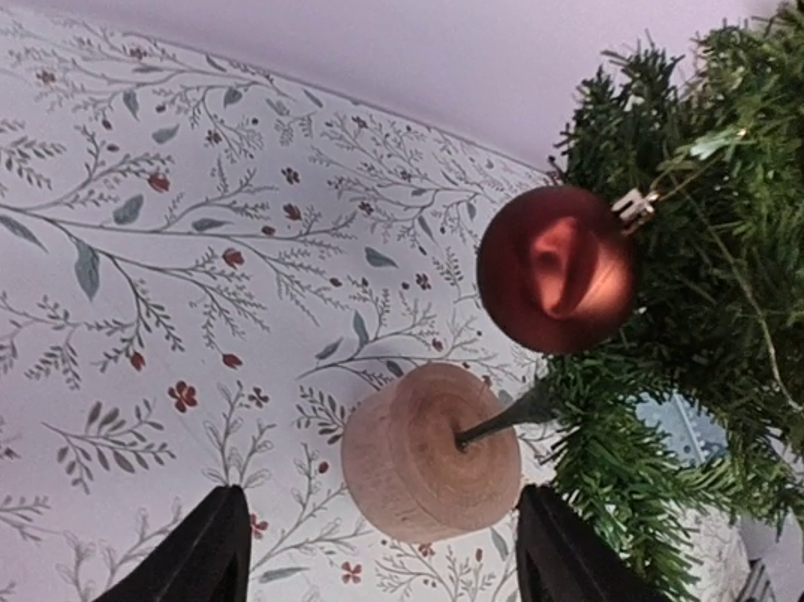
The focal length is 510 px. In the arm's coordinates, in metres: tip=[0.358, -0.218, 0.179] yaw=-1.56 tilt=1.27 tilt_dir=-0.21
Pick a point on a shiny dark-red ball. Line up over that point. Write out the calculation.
Shiny dark-red ball: pixel (556, 270)
Where the gripper would land: (172, 568)
Error right in the picture ≈ 0.027 m
Error up in the picture ≈ 0.053 m
Picture right, in the arm's axes = (cos(yaw), sin(yaw)) = (cos(-1.56), sin(-1.56)) = (0.011, -1.000)
Picture up, in the arm's axes = (-sin(yaw), cos(yaw)) = (1.000, 0.011)
Move = error right × picture right + error up × picture up = 0.027 × (0.011, -1.000) + 0.053 × (1.000, 0.011) = (0.053, -0.026) m
New position = tip + move = (0.358, -0.218) + (0.053, -0.026) = (0.411, -0.244) m
Length of the move = √(0.053² + (-0.026)²) = 0.059 m
Already lined up (within 0.02 m)? 0.059 ≥ 0.02, so no
